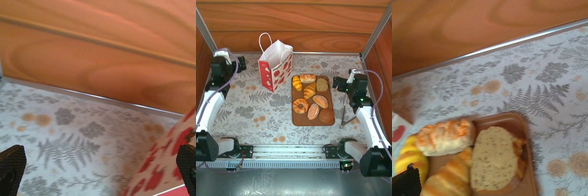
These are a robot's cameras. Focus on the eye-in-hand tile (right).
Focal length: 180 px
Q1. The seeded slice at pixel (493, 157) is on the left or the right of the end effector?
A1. left

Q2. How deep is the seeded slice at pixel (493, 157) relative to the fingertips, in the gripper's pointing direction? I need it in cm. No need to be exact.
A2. approx. 17cm

